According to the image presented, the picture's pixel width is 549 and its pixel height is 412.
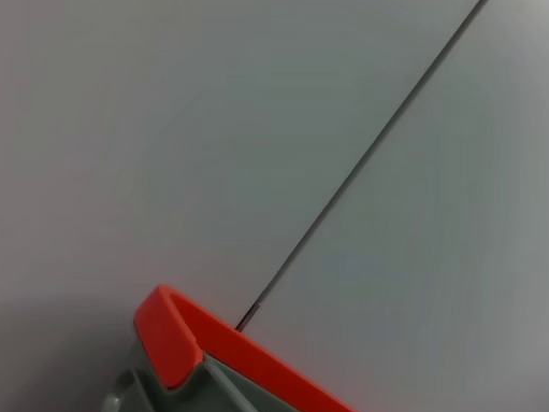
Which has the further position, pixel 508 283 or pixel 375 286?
pixel 508 283

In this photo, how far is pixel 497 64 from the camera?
0.557 meters

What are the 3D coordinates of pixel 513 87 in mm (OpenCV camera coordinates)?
(205, -102, 570)

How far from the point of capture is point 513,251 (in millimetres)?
609

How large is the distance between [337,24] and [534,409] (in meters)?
0.439

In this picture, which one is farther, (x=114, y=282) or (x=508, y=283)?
(x=508, y=283)

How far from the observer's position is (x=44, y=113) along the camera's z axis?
0.407 metres

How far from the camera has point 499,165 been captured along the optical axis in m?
0.581

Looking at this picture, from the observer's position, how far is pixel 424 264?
567 mm

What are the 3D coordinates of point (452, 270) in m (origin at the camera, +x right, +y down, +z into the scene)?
(0.157, 0.057, 0.582)

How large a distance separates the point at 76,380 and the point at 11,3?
0.814 ft

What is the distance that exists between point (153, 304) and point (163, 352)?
0.055 meters

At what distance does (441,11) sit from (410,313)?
25.3 cm

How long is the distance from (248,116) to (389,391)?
0.277 metres

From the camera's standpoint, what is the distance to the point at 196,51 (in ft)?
1.447

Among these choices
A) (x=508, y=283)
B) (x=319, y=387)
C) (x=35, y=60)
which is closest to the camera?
(x=35, y=60)

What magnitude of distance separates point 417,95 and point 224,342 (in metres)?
0.247

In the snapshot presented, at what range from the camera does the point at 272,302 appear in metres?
0.507

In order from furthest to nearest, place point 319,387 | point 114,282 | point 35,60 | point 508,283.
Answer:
point 508,283, point 319,387, point 114,282, point 35,60

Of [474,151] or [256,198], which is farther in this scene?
[474,151]

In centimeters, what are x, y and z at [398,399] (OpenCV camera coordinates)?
(10.8, 17.0, 58.4)

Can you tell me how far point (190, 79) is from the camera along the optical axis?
443mm

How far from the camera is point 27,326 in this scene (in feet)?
1.407
